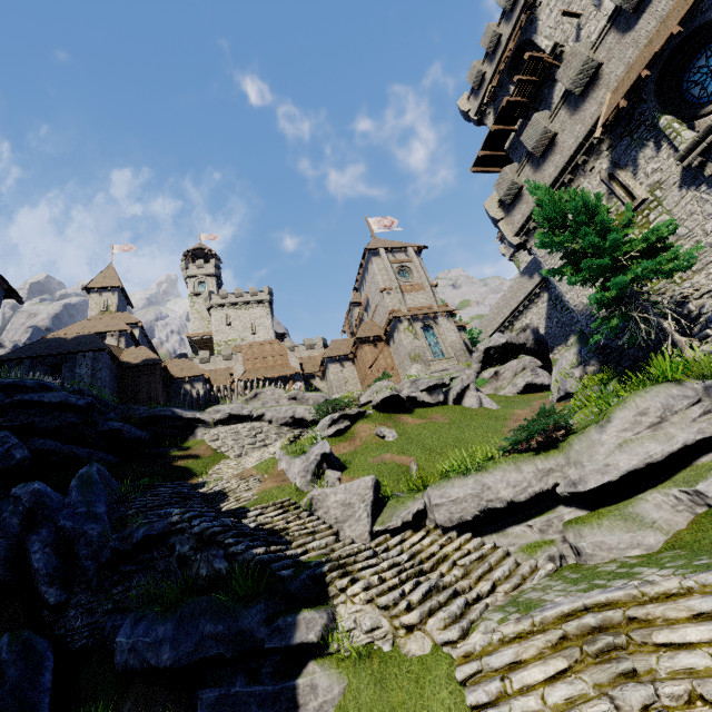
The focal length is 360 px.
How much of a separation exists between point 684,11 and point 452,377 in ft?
71.0

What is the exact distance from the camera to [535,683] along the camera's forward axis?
476 cm

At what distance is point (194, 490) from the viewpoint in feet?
47.3

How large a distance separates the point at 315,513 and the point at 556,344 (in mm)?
33910

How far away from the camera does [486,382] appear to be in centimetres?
2559

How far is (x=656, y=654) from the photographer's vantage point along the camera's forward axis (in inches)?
177

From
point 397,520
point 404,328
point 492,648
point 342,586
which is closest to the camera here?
point 492,648

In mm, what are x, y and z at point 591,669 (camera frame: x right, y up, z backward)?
(3080, -4099, -4660)

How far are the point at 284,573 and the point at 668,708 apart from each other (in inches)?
248

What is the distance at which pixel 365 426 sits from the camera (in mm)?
18375

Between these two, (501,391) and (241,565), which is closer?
(241,565)

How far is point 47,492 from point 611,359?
23218 millimetres

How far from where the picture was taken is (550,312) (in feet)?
121

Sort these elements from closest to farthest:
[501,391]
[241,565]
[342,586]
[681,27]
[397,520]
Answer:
[342,586] < [241,565] < [397,520] < [681,27] < [501,391]

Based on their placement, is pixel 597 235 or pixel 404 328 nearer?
pixel 597 235

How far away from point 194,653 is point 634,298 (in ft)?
53.9

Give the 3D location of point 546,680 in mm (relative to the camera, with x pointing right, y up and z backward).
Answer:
(2558, -4348, -4773)

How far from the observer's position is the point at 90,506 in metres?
11.3

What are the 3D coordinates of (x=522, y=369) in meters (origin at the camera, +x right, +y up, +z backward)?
(12.34, -1.03, -26.41)

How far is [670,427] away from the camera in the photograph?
7.83m

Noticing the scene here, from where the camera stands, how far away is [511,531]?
9188 mm

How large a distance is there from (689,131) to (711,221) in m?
3.61

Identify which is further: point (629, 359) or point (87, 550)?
point (629, 359)
